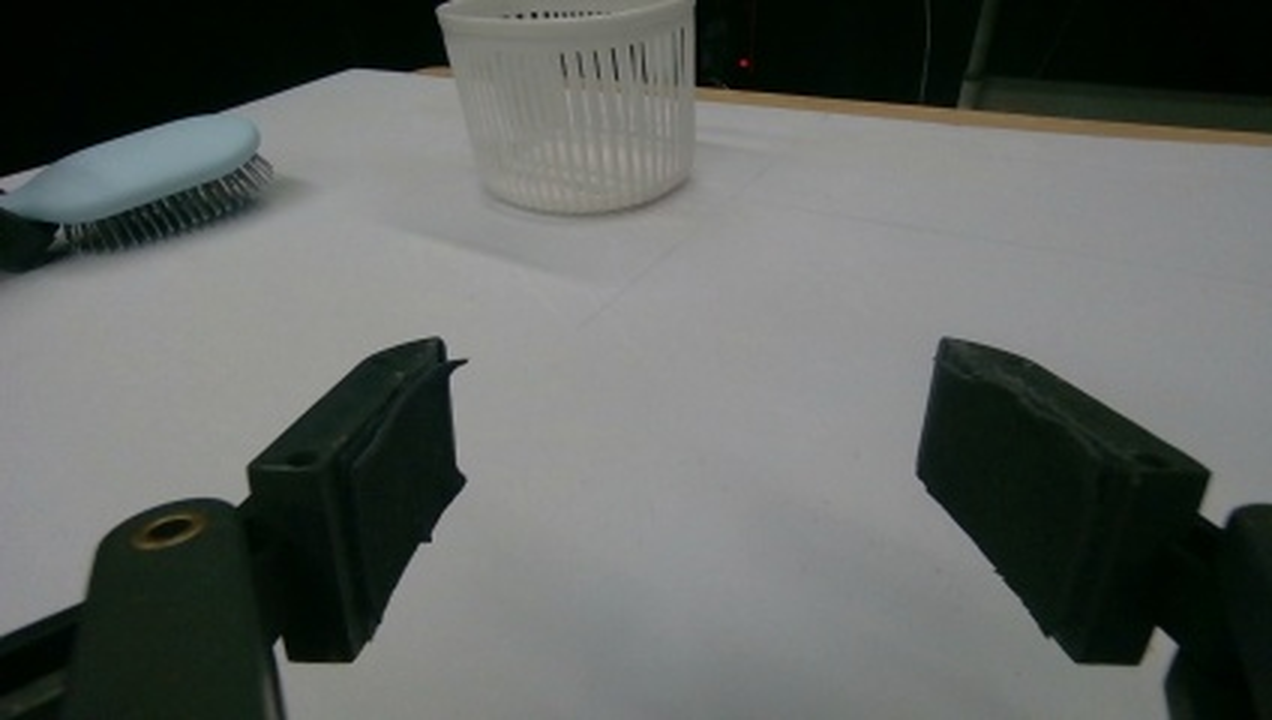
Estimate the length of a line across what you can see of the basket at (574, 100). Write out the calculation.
Actual size: about 11.8 cm
Edge pixels: (463, 108), (694, 108)
Size in the image = 694 - 463 = 231 px
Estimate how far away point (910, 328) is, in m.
0.237
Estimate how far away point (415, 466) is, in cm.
8.4
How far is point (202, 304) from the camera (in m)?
0.296
